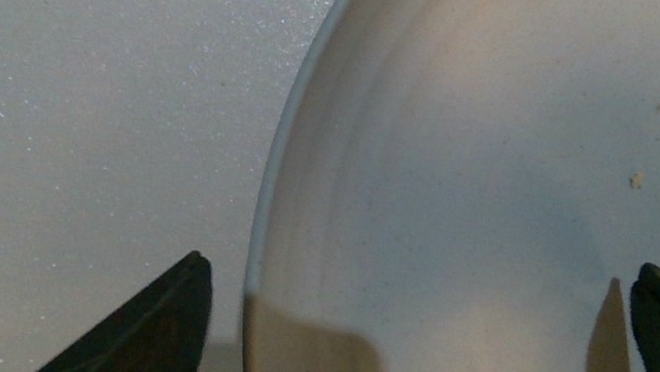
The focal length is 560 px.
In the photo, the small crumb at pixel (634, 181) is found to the right of the gripper.
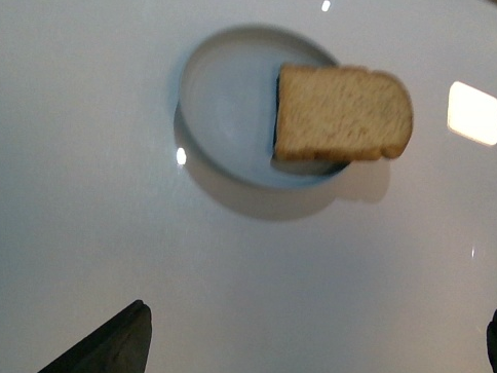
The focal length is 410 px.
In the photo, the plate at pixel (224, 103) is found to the left of the gripper.
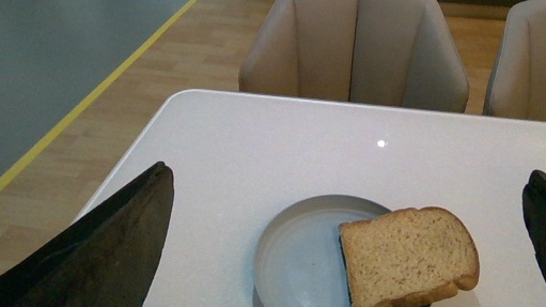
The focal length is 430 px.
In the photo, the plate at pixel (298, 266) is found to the left of the gripper.
